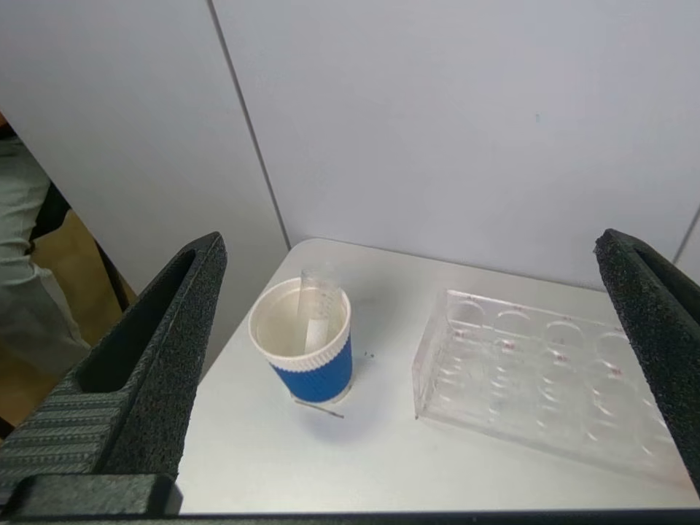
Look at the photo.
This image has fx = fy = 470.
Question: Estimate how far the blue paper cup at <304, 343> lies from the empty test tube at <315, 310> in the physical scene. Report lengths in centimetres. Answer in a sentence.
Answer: The actual distance between the empty test tube at <315, 310> and the blue paper cup at <304, 343> is close to 2.8 cm.

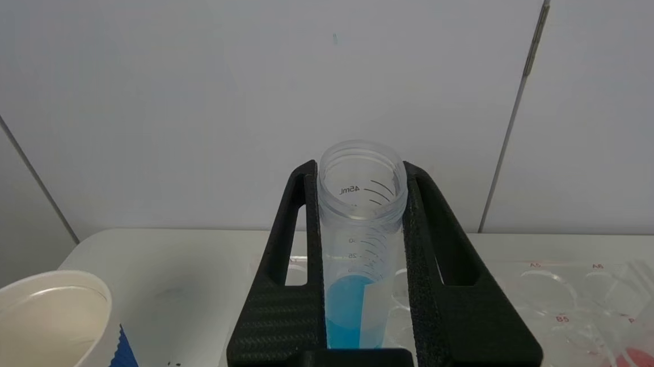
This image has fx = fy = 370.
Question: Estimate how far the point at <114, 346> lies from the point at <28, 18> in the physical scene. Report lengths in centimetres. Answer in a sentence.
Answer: The actual distance between the point at <28, 18> and the point at <114, 346> is close to 23.1 cm.

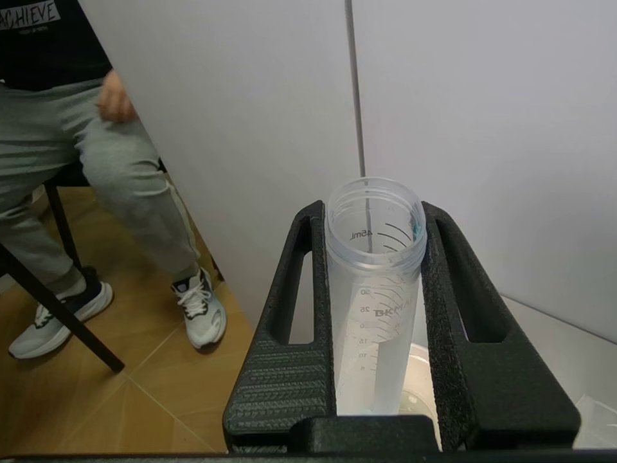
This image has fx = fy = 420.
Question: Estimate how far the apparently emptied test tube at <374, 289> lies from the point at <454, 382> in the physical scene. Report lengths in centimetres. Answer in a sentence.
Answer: The actual distance between the point at <454, 382> and the apparently emptied test tube at <374, 289> is close to 4.6 cm.

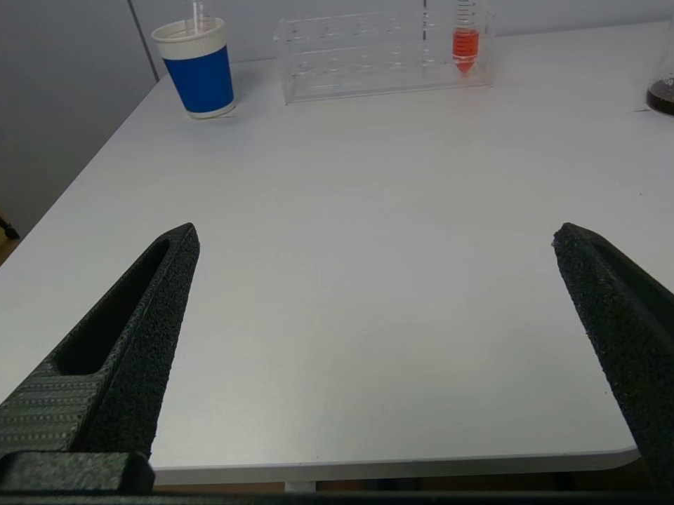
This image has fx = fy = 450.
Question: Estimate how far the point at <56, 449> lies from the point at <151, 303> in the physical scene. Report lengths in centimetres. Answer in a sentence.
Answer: The actual distance between the point at <151, 303> and the point at <56, 449> is close to 3.4 cm.

